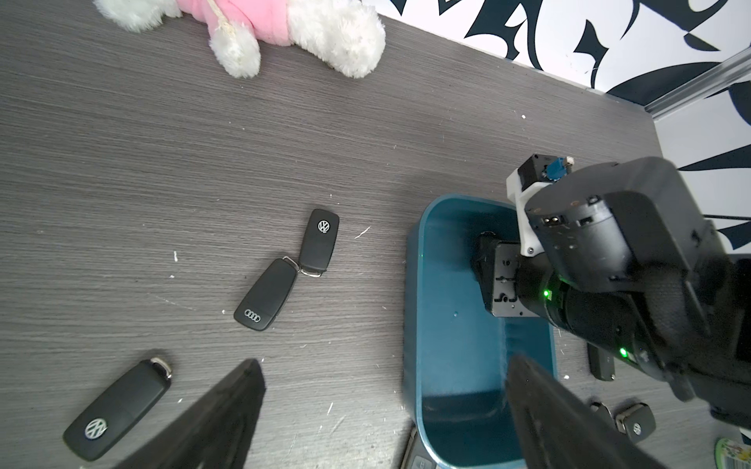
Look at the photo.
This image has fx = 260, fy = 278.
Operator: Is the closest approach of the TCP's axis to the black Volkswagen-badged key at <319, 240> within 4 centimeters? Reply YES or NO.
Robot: NO
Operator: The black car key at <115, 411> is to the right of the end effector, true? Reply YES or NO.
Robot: NO
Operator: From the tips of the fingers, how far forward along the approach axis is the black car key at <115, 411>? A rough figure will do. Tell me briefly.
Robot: Approx. 6 centimeters.
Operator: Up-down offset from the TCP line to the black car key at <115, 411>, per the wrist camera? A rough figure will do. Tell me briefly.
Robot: Approximately 12 centimeters down.
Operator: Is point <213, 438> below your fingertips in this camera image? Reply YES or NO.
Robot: YES.
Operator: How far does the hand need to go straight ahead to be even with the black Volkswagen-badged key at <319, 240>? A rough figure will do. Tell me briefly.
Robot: Something like 19 centimeters.
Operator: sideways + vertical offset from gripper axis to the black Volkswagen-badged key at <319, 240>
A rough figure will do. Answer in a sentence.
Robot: It's 7 centimeters left and 5 centimeters down in the gripper's frame.
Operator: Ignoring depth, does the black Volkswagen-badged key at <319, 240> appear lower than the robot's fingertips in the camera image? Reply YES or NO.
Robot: NO.
